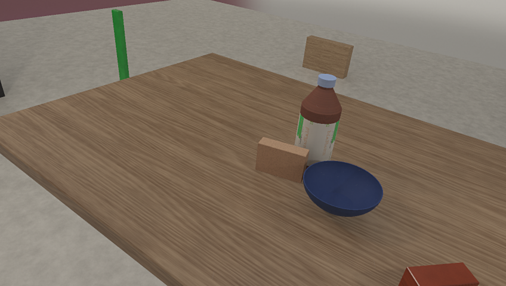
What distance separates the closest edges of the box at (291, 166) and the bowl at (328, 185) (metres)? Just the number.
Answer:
0.01
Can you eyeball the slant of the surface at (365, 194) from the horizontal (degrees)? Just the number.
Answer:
44
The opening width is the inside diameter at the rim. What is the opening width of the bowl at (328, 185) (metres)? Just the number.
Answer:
0.12
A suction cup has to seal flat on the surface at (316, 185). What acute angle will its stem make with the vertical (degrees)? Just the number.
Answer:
40
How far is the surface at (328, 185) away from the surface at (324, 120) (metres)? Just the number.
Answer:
0.11
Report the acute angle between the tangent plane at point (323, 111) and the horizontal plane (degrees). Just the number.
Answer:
59
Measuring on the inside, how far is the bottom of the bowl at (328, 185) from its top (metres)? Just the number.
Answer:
0.04
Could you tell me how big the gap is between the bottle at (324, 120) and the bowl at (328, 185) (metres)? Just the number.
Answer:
0.02
